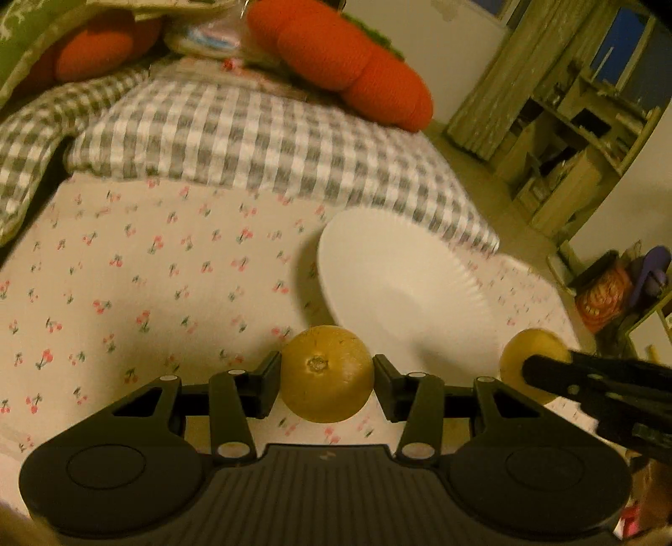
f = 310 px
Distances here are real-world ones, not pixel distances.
The segment joining the spot at (576, 207) and the spot at (101, 140) has a length of 2.29 metres.
The depth of the spot at (576, 207) is 1.50 metres.
In this image, the depth of the spot at (124, 418) is roughly 0.06 metres.
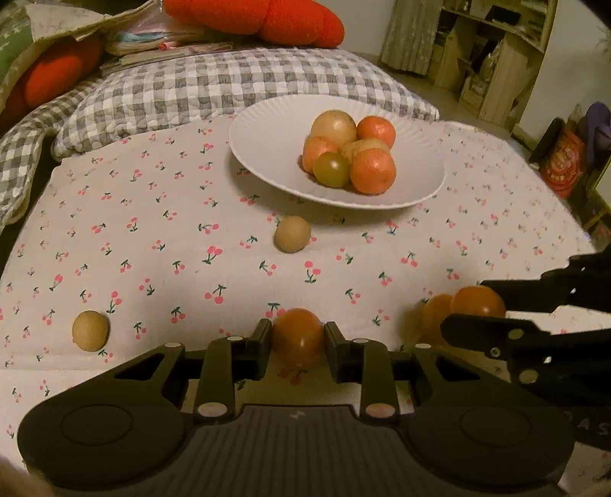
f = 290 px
The segment joining the spot at (109, 99) and the spot at (170, 82) has a length of 0.09 metres.
The depth of the spot at (261, 263) is 0.21 metres.
In this image, the depth of the spot at (449, 249) is roughly 0.24 metres.
